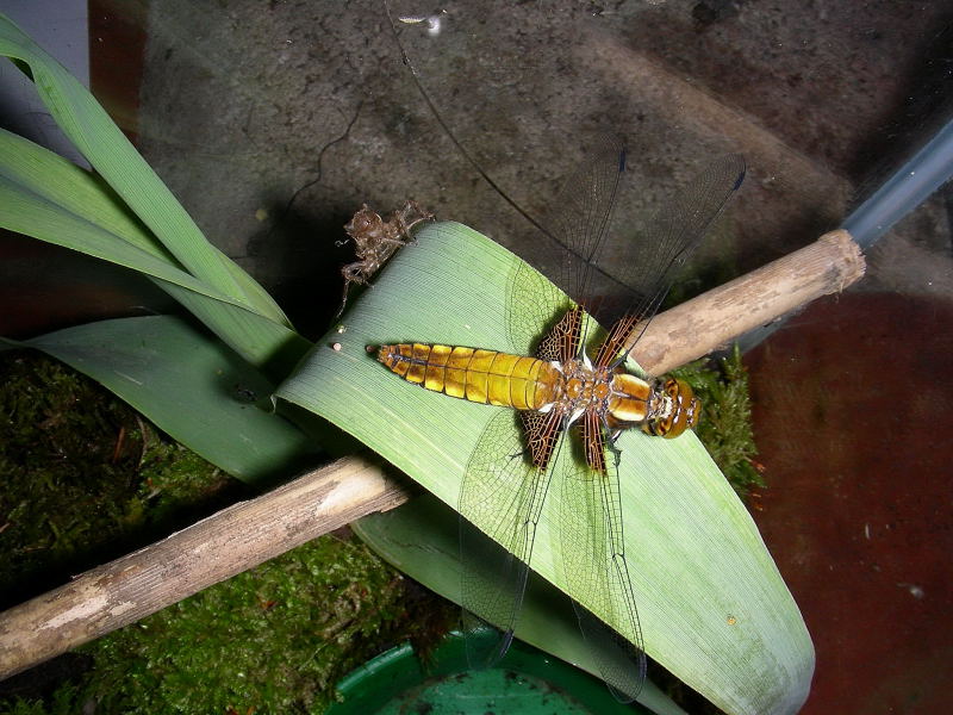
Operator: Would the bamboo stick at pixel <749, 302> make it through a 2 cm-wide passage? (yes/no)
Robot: yes
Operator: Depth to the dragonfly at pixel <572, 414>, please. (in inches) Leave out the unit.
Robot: 4.5
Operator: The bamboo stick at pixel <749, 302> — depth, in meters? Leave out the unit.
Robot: 0.113
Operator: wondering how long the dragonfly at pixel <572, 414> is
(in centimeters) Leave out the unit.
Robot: 7.1
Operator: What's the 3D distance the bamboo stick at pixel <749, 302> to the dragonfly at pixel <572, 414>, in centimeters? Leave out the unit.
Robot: 2.8
